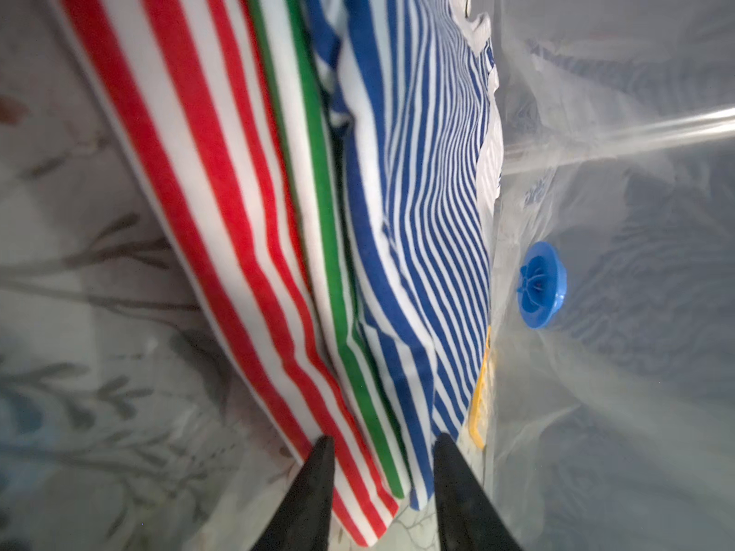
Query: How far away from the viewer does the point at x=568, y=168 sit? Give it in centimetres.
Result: Maybe 56.7 cm.
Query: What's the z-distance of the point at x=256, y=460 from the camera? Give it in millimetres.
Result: Around 96 mm.
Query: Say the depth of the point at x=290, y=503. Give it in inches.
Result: Close to 2.7 in.
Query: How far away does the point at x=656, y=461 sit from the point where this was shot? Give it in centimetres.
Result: 39.1 cm, roughly.
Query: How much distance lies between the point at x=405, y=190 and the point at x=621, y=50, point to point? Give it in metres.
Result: Best guess: 0.537 m.
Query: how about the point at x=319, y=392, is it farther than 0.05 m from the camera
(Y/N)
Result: Y
